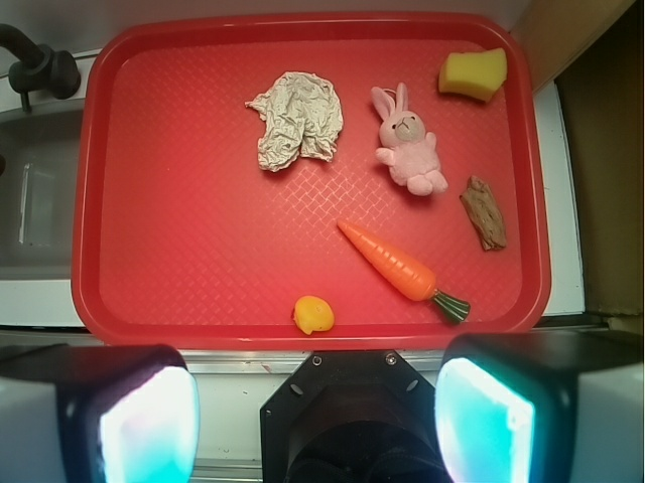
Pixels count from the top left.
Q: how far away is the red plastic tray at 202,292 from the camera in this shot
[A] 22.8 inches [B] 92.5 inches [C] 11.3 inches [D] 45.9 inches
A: C
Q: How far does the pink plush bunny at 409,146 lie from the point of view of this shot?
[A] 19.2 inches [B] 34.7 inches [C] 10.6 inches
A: C
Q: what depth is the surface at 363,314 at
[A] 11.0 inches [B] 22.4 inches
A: A
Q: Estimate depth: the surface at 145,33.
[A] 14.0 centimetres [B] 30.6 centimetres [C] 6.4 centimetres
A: B
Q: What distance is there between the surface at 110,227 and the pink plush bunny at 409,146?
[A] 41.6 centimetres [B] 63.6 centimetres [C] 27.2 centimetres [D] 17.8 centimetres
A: C
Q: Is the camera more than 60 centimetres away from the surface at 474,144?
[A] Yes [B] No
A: B
